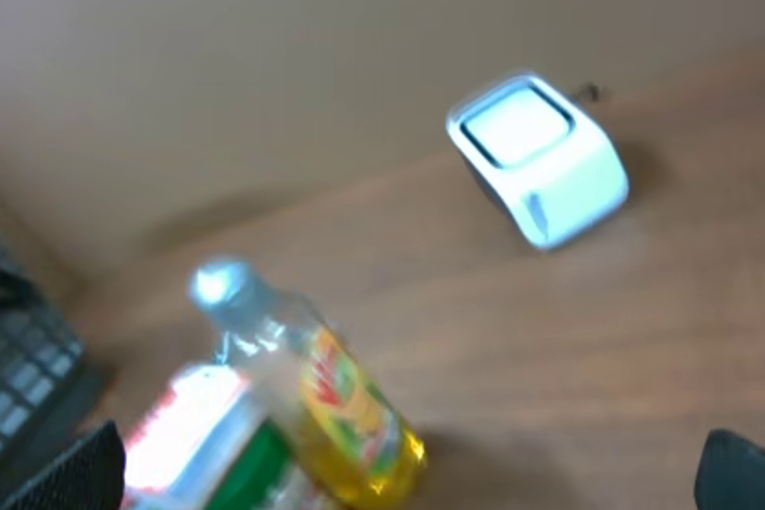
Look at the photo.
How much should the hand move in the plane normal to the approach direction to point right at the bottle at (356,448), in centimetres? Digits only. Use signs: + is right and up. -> [-2.9, -15.8]
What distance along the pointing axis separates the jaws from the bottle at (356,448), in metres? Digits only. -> 0.166
